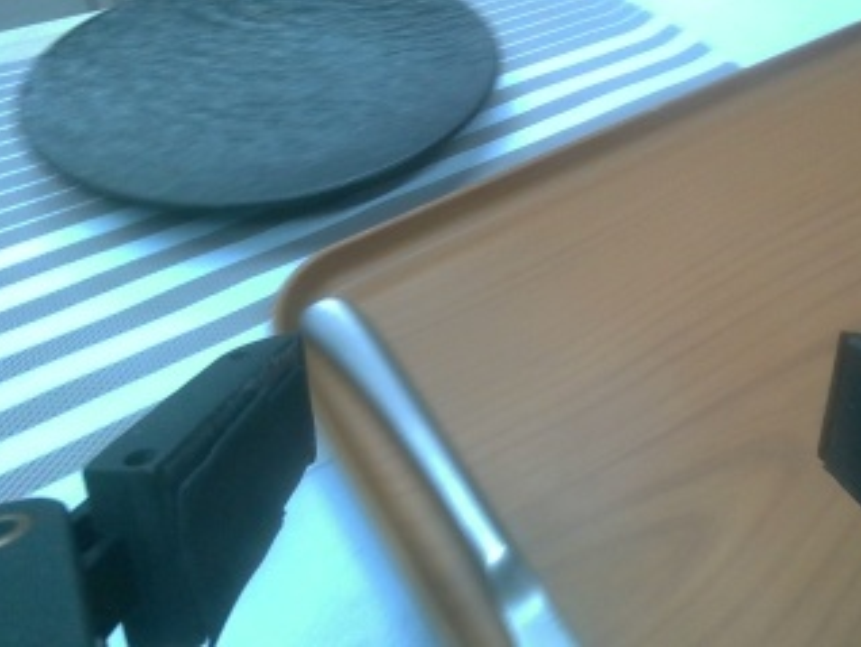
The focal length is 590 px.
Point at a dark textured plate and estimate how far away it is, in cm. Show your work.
Location: (228, 104)
Opposite edges: (23, 104), (480, 104)
Apparent span = 480 − 23 = 457 px
True span ≈ 19.2 cm
Depth = focal length × true span / apparent span = 590 × 19.2 / 457 = 24.8 cm
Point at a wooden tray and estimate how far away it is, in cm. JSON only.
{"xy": [613, 301], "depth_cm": 20.6}
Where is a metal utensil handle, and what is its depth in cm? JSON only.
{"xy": [339, 337], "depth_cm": 18.9}
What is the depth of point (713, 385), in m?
0.185
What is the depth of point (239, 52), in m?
0.293
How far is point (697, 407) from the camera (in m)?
0.181
